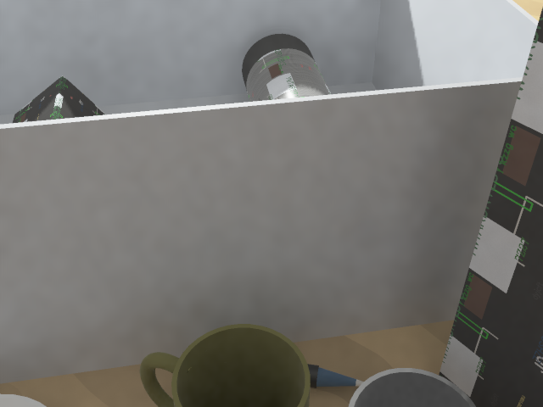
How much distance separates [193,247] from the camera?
411 mm

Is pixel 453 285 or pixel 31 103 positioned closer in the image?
pixel 453 285

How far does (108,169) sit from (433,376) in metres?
0.23

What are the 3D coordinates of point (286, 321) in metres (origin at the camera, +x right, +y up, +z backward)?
(0.011, -0.091, -0.476)

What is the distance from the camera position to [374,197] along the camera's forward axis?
16.15 inches

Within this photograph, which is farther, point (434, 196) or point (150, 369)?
point (434, 196)

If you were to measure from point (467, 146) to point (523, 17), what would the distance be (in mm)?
124

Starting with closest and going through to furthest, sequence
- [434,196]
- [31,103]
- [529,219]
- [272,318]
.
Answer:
[529,219]
[434,196]
[272,318]
[31,103]

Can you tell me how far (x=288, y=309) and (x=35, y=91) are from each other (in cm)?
46.0

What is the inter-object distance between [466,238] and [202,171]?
8.04 inches

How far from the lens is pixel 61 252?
395mm

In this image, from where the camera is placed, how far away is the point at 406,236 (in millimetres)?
439

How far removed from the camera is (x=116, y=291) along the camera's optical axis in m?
0.42

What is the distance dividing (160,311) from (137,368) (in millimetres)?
62

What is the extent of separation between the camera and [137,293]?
0.43 metres

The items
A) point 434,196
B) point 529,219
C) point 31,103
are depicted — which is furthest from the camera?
point 31,103

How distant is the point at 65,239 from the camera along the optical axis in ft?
1.28

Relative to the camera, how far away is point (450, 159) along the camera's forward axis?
1.315 ft

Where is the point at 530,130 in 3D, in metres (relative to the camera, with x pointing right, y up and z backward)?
(0.129, 0.036, -0.307)

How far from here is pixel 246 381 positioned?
423 millimetres

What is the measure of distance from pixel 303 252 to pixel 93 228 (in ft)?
0.47

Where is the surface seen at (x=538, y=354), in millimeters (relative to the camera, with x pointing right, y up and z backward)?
(157, -89, -365)

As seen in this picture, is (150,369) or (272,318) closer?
(150,369)
